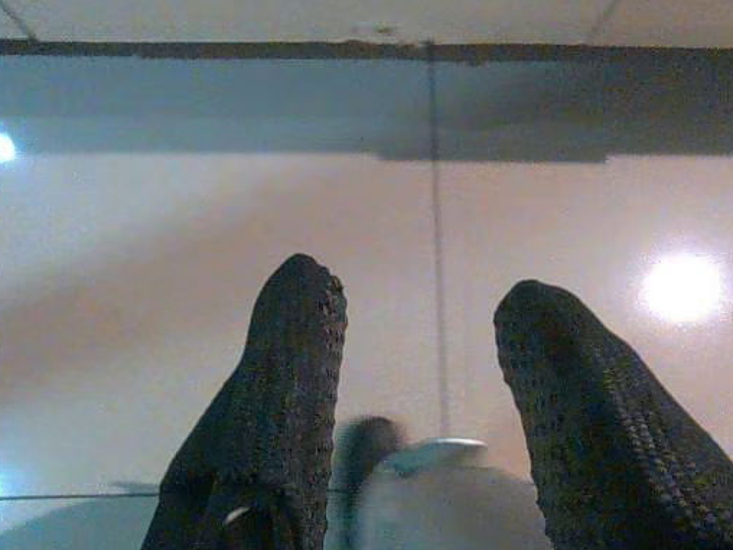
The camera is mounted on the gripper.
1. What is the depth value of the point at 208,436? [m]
It's 0.064 metres away.
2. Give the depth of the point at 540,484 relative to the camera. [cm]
About 8.3 centimetres.
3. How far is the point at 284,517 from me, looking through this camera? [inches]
It's about 2.4 inches away.
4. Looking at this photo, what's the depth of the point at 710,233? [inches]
About 26.2 inches from the camera.
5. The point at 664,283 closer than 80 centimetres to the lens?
Yes.
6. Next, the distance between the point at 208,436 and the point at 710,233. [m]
Close to 0.736 metres.
